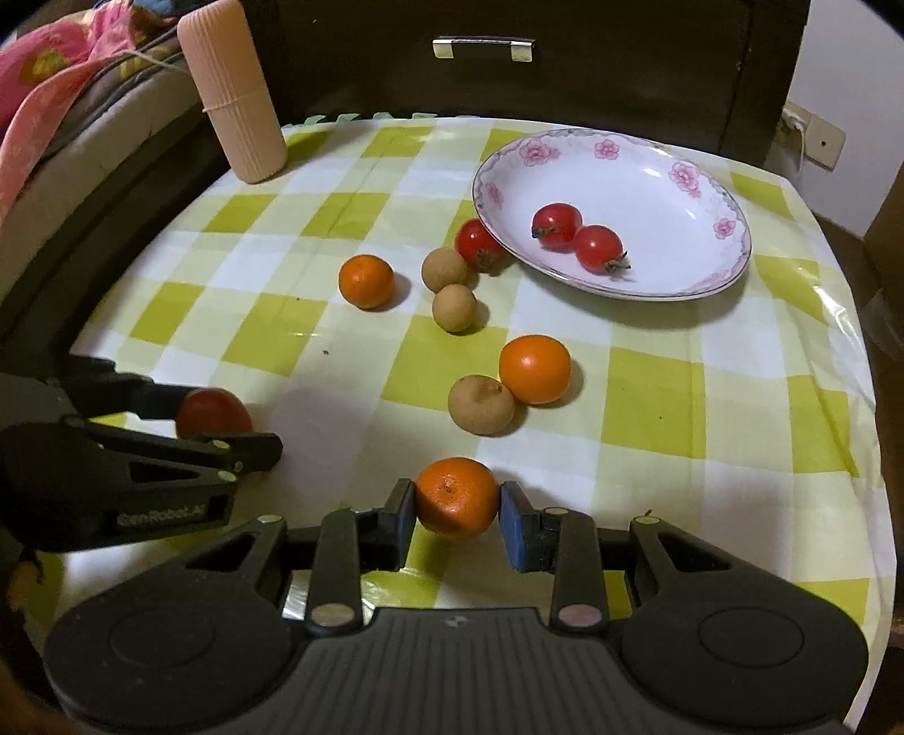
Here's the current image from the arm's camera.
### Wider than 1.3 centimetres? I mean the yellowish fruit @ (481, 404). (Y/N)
Y

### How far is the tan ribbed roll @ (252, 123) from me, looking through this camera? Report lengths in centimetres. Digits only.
28.3

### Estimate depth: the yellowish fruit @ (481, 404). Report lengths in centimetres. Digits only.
18.5

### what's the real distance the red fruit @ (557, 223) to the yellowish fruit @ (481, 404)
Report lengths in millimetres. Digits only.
125

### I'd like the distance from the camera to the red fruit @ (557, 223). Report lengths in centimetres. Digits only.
23.0

